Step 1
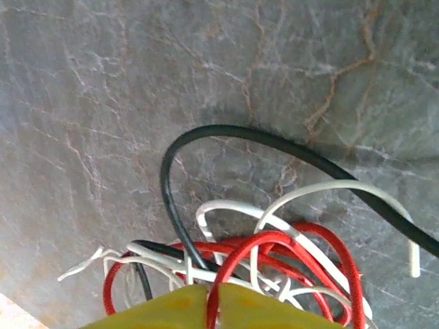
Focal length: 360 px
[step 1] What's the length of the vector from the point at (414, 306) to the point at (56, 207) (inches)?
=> ~7.4 inches
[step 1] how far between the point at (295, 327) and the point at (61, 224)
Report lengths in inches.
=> ~7.7 inches
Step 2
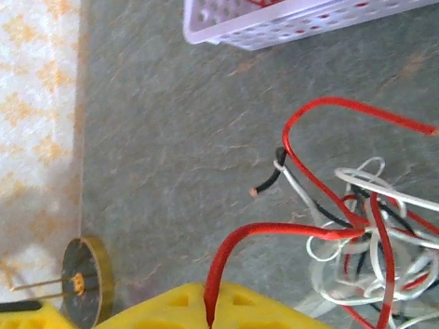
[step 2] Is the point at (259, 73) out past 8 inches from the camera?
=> yes
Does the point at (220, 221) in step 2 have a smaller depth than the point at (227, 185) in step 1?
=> no
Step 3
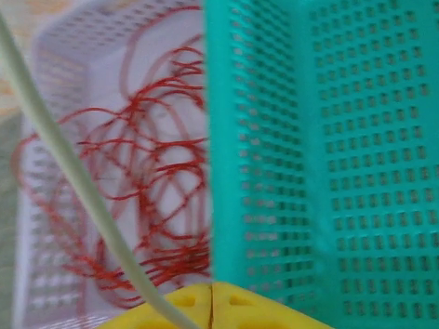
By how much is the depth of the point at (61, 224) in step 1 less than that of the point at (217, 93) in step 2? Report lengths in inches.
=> 7.0 inches
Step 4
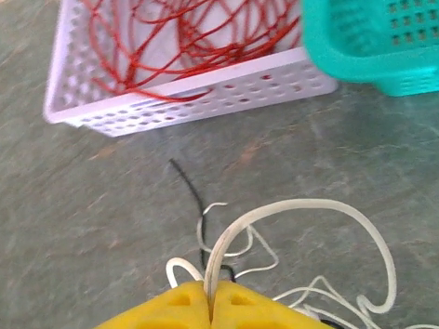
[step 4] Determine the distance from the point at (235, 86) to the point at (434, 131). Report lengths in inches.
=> ~5.7 inches
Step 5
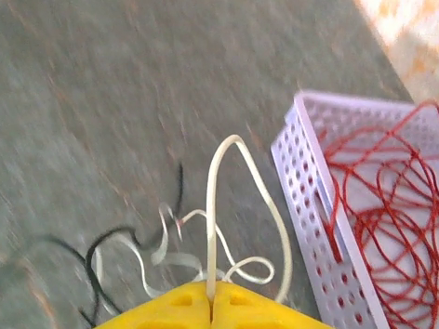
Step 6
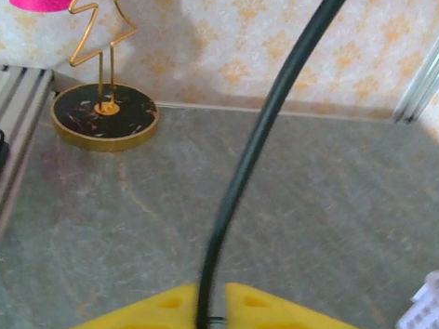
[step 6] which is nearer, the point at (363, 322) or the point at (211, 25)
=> the point at (363, 322)
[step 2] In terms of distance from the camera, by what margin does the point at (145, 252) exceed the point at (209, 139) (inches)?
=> ~3.2 inches
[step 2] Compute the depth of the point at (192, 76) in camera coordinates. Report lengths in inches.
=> ~17.2 inches
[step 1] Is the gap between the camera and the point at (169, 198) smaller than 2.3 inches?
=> no
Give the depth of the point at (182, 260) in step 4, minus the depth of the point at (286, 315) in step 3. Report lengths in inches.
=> 9.5 inches
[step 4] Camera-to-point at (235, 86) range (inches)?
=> ~10.8 inches
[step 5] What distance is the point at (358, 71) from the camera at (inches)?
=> ~22.2 inches
